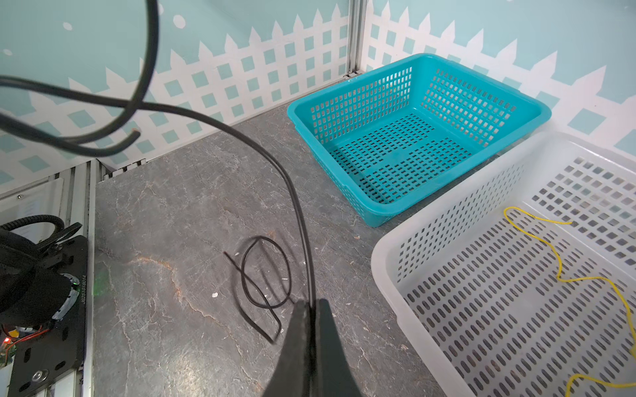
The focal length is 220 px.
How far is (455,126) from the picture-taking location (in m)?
0.462

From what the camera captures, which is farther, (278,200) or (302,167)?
(302,167)

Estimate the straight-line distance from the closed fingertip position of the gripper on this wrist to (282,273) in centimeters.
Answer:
24.5

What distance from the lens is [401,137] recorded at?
1.572 ft

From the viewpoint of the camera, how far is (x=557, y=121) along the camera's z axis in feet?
1.235

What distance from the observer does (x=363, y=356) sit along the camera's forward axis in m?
0.262

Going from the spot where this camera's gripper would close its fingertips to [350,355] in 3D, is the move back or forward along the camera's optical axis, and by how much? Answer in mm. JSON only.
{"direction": "forward", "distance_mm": 169}

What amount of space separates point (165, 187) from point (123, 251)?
0.421 feet

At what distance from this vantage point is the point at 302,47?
1.995ft

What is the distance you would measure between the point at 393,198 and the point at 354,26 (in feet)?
1.679

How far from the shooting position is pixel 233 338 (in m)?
0.281

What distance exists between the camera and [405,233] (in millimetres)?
237

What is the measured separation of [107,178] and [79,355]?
349 mm

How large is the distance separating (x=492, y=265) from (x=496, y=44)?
0.369m

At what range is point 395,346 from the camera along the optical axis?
0.870 feet

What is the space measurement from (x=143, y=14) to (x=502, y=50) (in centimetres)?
65.5

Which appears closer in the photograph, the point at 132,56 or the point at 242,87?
the point at 132,56

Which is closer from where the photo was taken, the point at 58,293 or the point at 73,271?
the point at 58,293

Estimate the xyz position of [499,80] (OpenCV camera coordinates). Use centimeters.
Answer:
(35.4, -19.3, 42.2)

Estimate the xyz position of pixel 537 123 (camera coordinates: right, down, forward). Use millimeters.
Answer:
(329, -90, 325)

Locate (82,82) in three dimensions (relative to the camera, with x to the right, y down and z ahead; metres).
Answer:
(-0.434, -0.189, 0.419)

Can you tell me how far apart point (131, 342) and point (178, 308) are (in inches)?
2.40

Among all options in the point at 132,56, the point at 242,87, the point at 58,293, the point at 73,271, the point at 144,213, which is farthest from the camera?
the point at 242,87

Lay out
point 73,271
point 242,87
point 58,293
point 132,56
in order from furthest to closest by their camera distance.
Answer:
point 242,87
point 132,56
point 73,271
point 58,293

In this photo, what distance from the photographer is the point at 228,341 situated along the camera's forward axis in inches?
11.01

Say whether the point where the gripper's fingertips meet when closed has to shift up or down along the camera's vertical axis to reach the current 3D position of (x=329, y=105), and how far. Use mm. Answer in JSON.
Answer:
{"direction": "up", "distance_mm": 202}

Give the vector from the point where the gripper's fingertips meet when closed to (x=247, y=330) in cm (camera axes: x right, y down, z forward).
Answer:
(-8.2, 12.0, 19.1)
